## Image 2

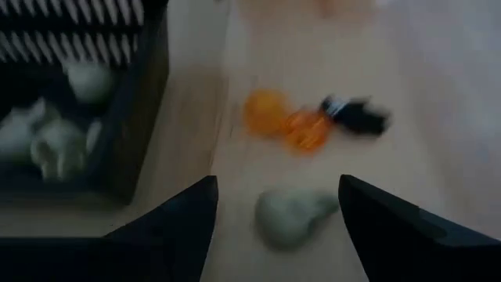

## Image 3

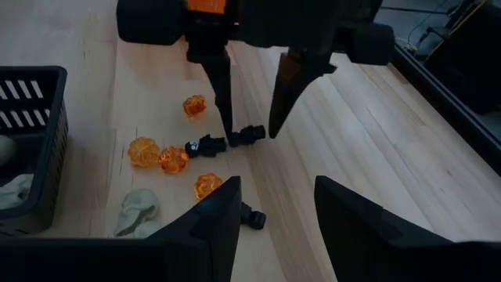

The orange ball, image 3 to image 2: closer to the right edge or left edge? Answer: right edge
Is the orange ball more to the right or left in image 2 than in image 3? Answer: right
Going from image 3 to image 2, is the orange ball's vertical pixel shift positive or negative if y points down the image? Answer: negative
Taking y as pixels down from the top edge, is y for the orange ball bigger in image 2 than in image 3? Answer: no
